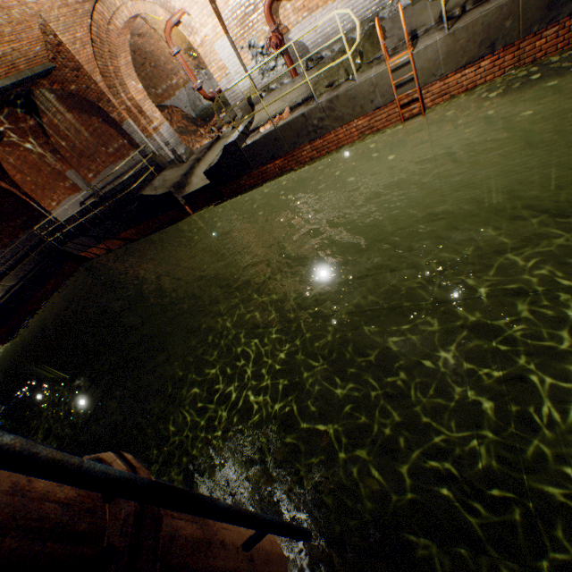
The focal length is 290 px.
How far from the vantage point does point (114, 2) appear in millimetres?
8070

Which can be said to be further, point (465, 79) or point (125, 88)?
point (125, 88)

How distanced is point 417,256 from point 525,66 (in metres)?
4.56

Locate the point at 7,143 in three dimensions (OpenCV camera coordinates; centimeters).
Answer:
(-1160, -594, 1191)

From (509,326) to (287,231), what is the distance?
685 cm

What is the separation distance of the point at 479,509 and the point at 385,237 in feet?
22.4

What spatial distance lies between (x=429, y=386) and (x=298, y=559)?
17.0ft

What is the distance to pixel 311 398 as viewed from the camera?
309 inches

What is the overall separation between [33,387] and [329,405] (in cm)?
1849

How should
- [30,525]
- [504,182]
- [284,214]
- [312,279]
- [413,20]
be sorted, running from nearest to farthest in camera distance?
[30,525]
[413,20]
[504,182]
[284,214]
[312,279]

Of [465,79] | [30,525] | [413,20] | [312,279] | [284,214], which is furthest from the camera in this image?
[312,279]

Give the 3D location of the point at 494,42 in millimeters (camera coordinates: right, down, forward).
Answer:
(3891, -4541, 5332)

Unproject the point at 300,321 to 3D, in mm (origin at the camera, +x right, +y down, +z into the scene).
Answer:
(509, 1219, 9875)

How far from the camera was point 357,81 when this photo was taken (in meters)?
6.36

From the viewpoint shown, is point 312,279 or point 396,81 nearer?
point 396,81

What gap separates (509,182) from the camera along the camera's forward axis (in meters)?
7.17

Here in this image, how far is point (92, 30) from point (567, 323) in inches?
585

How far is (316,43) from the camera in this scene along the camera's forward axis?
778 cm

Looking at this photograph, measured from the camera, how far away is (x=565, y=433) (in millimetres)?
4949

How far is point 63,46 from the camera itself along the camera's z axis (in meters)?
8.29

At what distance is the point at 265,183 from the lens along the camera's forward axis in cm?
877

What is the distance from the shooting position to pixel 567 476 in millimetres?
4590

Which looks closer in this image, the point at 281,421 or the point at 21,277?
the point at 281,421
